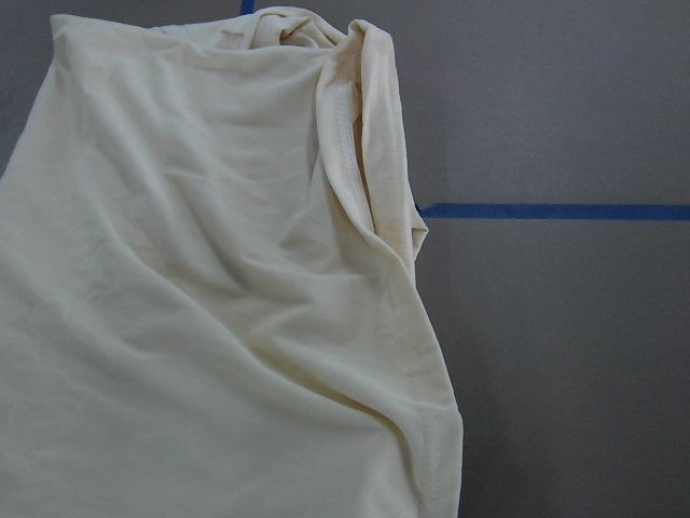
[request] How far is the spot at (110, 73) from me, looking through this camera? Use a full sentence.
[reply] From the viewpoint of this photo, the spot at (110, 73) is 13.8 inches away.
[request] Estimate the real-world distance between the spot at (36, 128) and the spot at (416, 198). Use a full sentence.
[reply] The direct distance between the spot at (36, 128) and the spot at (416, 198) works out to 10.6 inches.
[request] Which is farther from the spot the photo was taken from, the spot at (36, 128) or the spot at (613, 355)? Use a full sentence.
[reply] Ranking the spot at (36, 128) and the spot at (613, 355) by depth, the farther comes out as the spot at (36, 128).
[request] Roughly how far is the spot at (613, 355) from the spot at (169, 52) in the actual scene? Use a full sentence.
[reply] The real-world distance between the spot at (613, 355) and the spot at (169, 52) is approximately 13.6 inches.
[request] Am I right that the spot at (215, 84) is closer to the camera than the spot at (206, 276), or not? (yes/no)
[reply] no
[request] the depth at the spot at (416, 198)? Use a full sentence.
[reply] From the viewpoint of this photo, the spot at (416, 198) is 12.3 inches away.
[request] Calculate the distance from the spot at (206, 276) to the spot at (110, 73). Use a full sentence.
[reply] The real-world distance between the spot at (206, 276) and the spot at (110, 73) is approximately 6.7 inches.
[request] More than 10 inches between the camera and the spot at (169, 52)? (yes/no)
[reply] yes
